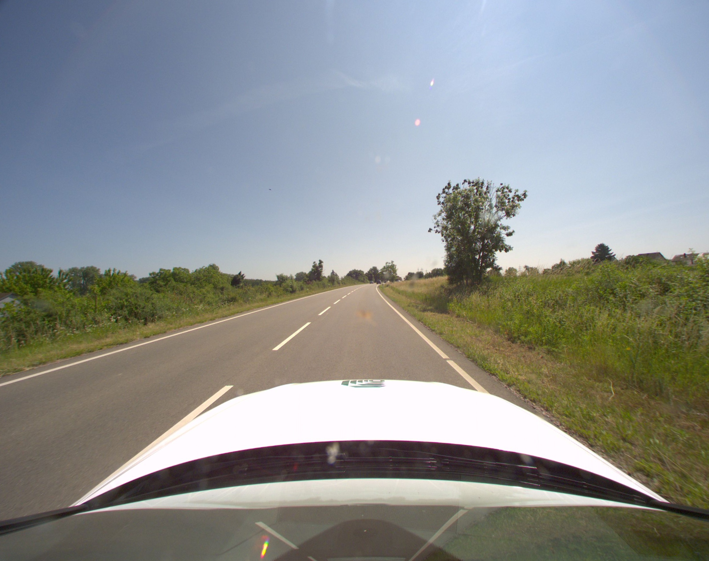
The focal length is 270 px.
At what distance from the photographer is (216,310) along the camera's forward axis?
1418cm

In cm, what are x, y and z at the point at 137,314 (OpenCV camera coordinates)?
(-921, 146, 1103)

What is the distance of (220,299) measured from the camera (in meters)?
18.6

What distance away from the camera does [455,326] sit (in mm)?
8819

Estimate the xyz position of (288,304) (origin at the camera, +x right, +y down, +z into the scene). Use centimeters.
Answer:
(-462, 163, 1722)

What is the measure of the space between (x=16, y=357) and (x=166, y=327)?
11.1ft

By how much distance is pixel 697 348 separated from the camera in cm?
351

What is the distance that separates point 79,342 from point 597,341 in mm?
12353

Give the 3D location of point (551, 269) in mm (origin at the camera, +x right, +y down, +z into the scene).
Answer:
(8755, -415, 12088)

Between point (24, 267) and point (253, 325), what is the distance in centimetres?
6175

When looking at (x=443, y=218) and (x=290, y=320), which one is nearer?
(x=290, y=320)

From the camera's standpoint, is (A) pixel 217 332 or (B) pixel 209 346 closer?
(B) pixel 209 346

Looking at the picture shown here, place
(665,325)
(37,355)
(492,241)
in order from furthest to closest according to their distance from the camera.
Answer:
(492,241) → (37,355) → (665,325)

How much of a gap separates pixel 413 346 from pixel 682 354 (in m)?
4.08

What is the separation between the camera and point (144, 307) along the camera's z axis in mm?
11416

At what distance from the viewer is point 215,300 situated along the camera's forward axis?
58.3ft

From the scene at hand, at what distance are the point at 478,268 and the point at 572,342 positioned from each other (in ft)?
39.1

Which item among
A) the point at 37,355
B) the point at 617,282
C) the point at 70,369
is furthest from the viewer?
the point at 617,282

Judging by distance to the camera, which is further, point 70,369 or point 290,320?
point 290,320

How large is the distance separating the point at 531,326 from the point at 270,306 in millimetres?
13113

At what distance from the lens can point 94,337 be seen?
7.83 meters

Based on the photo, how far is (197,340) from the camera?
22.5ft

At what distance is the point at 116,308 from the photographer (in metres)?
10.9
